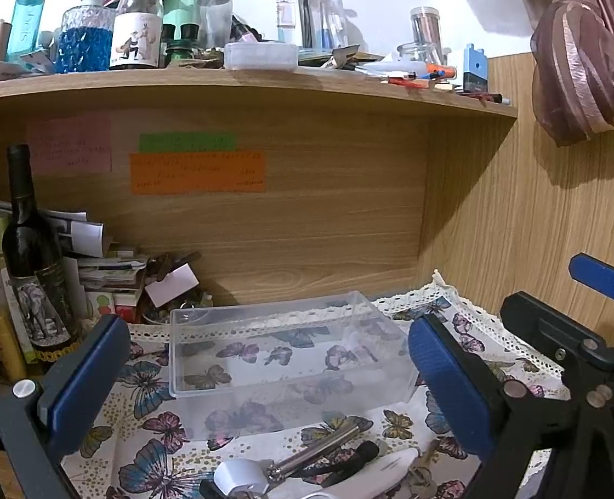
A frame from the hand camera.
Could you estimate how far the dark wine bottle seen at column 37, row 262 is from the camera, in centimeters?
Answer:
25.7
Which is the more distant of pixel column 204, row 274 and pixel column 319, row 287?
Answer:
pixel column 319, row 287
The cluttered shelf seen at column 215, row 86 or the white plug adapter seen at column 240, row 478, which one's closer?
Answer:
white plug adapter
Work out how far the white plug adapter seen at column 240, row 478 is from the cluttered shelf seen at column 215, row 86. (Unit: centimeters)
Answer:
32.8
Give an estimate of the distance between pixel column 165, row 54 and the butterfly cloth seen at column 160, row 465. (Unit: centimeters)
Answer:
39.8
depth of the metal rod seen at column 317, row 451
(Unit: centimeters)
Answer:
27.7
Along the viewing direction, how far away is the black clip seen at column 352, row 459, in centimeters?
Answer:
25.0
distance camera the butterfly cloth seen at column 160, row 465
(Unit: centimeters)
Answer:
23.9
